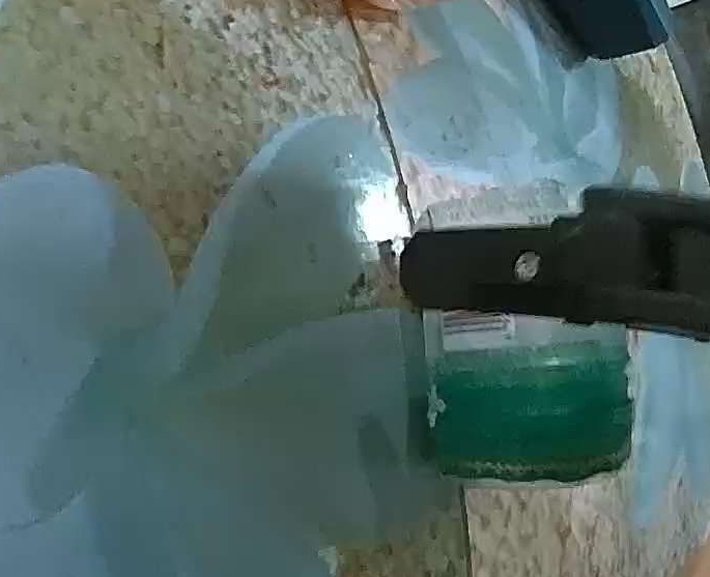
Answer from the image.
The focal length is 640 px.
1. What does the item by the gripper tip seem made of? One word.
Plastic
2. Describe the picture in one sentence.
A black gripper reaches over a green and clear container lying on a speckled beige surface with large pale blue petal shapes.
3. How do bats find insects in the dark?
Many bats use echolocation, making calls and listening for the echoes.
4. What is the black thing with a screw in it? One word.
Gripper
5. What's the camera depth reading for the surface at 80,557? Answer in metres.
approximately 0.129 m
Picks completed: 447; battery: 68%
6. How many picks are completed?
447 picks
